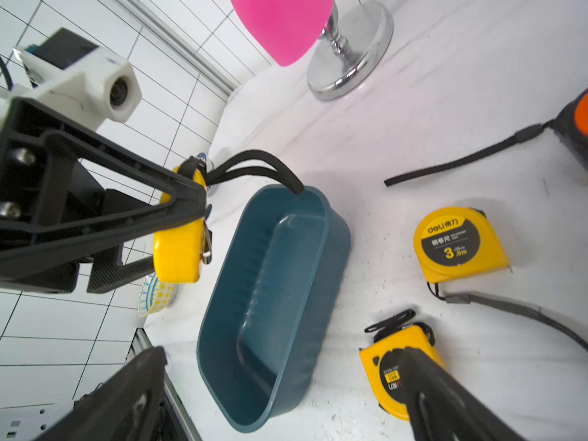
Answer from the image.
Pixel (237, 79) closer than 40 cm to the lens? No
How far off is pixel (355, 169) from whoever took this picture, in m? Looks like 0.33 m.
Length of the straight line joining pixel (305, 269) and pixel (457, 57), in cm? About 29 cm apart.
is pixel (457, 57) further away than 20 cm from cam Yes
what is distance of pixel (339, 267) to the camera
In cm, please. Its depth is about 27 cm.
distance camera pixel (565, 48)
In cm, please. I'd estimate 22 cm.
